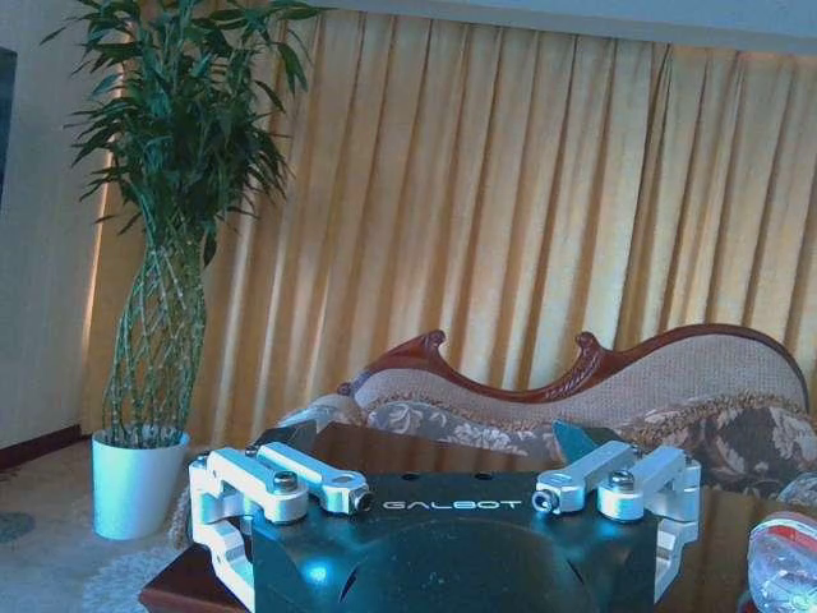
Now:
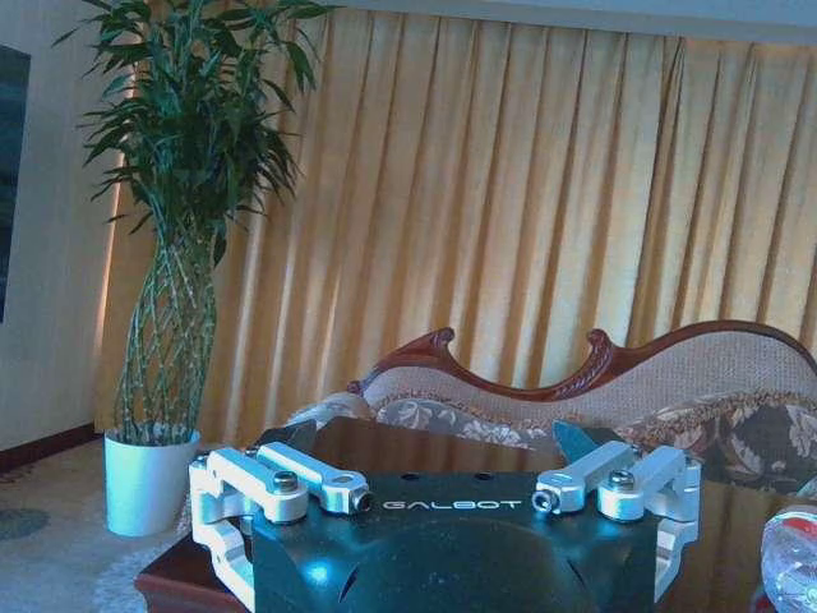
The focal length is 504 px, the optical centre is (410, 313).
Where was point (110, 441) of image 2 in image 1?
[98, 443]
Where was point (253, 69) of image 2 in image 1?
[244, 70]
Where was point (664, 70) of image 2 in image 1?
[652, 76]
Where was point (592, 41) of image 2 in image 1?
[582, 46]
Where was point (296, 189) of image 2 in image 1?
[287, 190]
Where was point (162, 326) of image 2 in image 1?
[151, 327]
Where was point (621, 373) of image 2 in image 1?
[609, 375]
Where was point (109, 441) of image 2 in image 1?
[96, 443]
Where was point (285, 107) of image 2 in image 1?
[276, 109]
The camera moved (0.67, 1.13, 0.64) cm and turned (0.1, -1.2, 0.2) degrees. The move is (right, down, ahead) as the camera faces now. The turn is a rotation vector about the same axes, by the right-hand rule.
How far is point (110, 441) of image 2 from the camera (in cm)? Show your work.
Match in image 1: (98, 443)
Lens distortion: small
With the camera's turn undone = (98, 443) rotated by (-0.1, 1.2, -0.2) degrees = (113, 443)
Parallax in x = 113 - 110 = 3 px, too small to triangulate
Depth ≈ 176.7 cm
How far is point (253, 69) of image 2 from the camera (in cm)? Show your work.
Match in image 1: (244, 70)
Lens distortion: small
With the camera's turn undone = (244, 70) rotated by (-0.1, 1.2, -0.2) degrees = (255, 73)
Parallax in y = 73 - 69 = 4 px, too small to triangulate
Depth ≈ 195.3 cm
